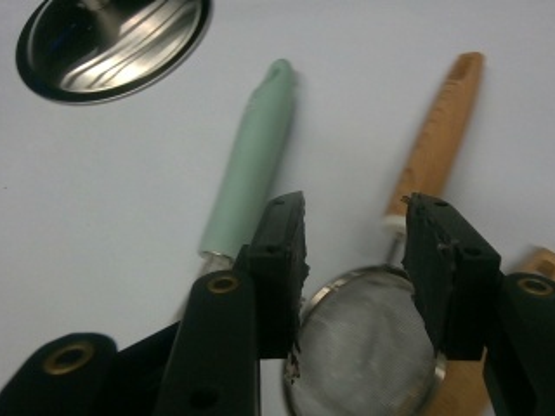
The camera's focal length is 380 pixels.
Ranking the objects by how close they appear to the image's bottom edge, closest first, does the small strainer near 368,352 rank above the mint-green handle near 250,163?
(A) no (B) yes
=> B
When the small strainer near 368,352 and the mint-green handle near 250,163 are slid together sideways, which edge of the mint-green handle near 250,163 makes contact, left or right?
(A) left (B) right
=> B
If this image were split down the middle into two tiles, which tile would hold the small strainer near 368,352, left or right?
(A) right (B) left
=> A
